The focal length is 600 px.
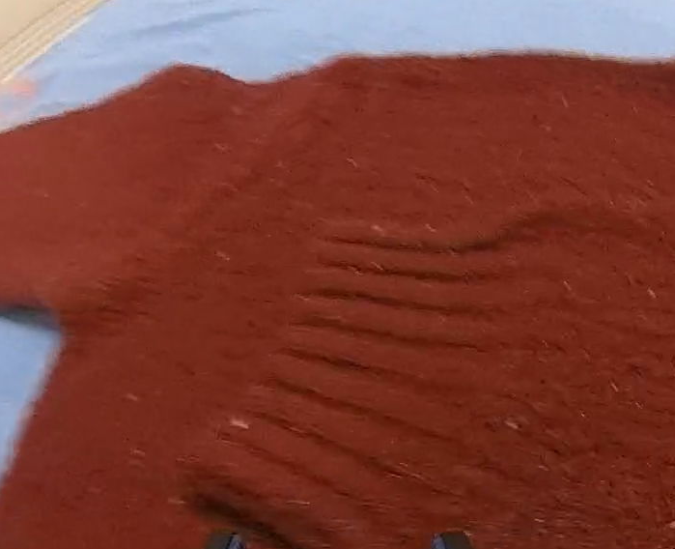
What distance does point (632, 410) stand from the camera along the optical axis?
0.125 metres

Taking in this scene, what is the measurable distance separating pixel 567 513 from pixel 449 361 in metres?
0.048

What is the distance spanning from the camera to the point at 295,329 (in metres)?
0.169

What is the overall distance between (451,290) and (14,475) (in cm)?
14.6

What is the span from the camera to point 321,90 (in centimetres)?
26.2

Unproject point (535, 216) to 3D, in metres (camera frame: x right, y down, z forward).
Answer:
(0.058, -0.018, 0.170)

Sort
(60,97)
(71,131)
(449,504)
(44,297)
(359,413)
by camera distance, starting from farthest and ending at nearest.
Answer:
(60,97) > (71,131) > (44,297) > (359,413) > (449,504)

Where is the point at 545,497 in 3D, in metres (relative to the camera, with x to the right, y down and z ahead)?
(0.047, 0.048, 0.121)

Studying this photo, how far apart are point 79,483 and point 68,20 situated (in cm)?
107.7

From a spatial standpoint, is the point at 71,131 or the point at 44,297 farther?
the point at 71,131

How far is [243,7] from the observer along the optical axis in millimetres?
430

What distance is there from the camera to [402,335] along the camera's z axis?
0.157 metres

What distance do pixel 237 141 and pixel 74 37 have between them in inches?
16.04

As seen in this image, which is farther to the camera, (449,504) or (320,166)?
(320,166)

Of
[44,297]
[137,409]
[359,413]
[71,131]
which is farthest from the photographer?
[71,131]

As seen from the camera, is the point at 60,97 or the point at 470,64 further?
the point at 60,97

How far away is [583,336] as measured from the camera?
0.463ft

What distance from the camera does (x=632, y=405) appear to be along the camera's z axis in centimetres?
12.6

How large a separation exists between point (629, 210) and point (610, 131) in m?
0.048

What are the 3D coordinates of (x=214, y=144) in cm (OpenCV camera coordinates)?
(-5.2, -5.7, 25.0)

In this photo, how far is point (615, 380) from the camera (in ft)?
0.429

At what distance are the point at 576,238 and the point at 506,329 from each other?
0.040 meters

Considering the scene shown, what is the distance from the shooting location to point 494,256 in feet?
0.543
